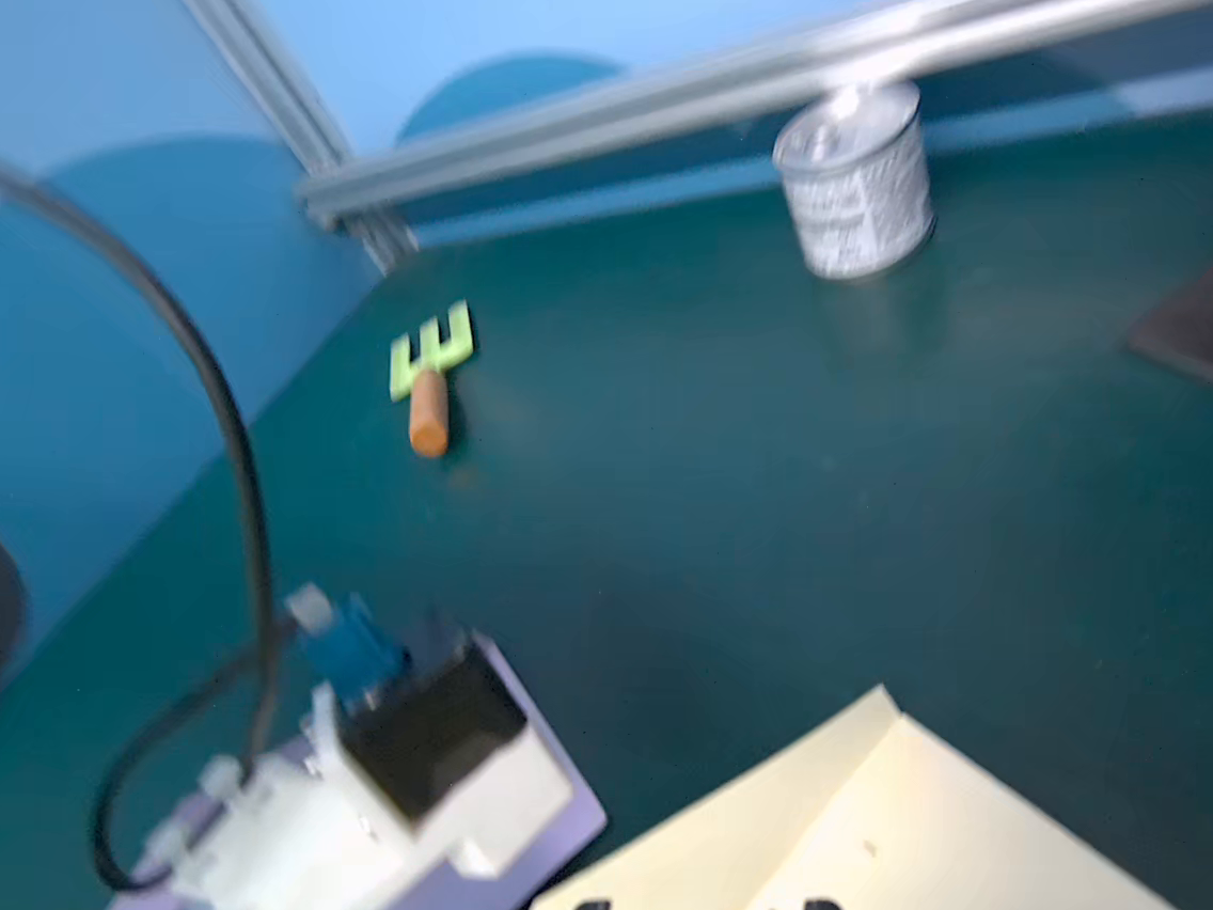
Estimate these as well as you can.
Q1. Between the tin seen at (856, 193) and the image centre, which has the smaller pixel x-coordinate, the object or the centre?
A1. the centre

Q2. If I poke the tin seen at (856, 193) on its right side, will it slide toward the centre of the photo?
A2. yes

